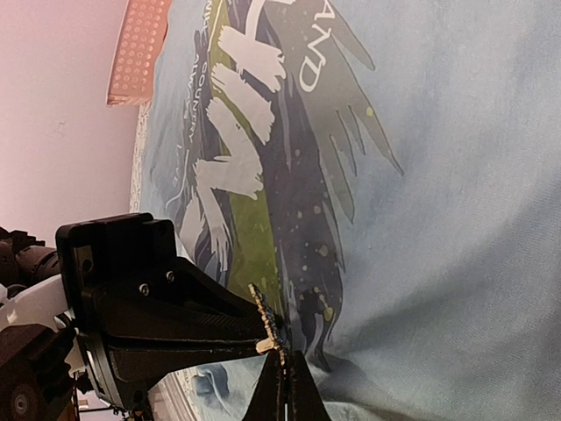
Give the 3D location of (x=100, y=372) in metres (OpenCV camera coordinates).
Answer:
(-0.093, 0.084, 0.118)

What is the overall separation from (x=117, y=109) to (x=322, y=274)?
75.3 cm

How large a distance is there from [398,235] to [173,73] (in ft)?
1.150

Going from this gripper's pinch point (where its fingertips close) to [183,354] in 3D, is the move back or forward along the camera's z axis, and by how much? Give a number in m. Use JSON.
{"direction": "forward", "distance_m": 0.022}

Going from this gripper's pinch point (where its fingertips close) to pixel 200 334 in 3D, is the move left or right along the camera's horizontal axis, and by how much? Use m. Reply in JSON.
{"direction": "left", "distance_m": 0.036}

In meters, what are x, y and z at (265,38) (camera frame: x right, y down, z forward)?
(-0.010, -0.099, 0.155)

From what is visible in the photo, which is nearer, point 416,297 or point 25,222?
point 416,297

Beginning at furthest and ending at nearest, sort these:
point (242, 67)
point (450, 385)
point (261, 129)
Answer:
point (242, 67), point (261, 129), point (450, 385)

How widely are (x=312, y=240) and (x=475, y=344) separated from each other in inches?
2.90

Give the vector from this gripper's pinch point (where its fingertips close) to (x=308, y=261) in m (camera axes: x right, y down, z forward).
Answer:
(0.009, -0.030, 0.029)

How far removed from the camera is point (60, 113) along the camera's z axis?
577 millimetres

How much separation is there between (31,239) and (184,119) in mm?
187

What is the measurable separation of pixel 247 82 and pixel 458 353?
17.0 cm

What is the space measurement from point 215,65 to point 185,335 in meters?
0.197

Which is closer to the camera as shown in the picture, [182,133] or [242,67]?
[242,67]

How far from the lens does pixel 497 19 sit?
0.182ft

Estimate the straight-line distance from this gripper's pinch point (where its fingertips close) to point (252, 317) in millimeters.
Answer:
39

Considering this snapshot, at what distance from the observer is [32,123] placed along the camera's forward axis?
0.540 meters

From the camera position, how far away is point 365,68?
0.317 feet

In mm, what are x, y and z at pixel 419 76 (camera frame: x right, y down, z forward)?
(42, -40, 79)

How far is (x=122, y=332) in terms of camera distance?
0.366ft

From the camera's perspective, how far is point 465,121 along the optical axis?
0.223 feet

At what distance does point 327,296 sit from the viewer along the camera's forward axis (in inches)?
4.41

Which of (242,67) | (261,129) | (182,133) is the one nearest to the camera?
(261,129)

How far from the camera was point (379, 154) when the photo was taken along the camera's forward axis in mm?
93

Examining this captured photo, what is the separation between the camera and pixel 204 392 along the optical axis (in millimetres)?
217

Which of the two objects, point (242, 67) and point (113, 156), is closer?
point (242, 67)
